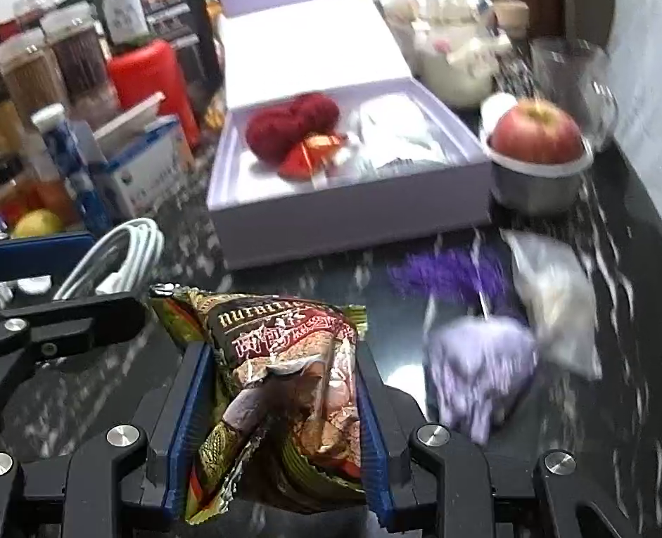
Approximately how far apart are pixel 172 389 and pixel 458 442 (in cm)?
6.4

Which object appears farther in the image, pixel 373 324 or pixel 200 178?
pixel 200 178

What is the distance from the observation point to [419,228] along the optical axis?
0.34 meters

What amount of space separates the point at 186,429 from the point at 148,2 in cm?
61.2

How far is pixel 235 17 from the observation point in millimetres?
564

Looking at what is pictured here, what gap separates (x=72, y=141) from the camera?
1.141 feet

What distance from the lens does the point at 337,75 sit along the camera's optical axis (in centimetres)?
47.9

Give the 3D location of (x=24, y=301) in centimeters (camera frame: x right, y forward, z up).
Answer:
(-29.5, 34.4, -3.7)

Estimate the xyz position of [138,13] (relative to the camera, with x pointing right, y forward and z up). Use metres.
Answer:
(-0.221, 0.411, 0.303)

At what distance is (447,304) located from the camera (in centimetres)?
28.4

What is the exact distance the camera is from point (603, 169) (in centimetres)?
37.5

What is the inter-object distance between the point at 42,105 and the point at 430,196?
390 mm

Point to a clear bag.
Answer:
(555,299)

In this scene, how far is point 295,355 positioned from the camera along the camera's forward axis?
0.10 meters

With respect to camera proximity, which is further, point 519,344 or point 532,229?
point 532,229

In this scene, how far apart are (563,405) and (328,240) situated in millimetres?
209

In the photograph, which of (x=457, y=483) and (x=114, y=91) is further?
(x=114, y=91)

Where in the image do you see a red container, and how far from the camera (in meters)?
(154, 88), 0.455 meters

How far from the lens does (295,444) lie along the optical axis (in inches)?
3.81
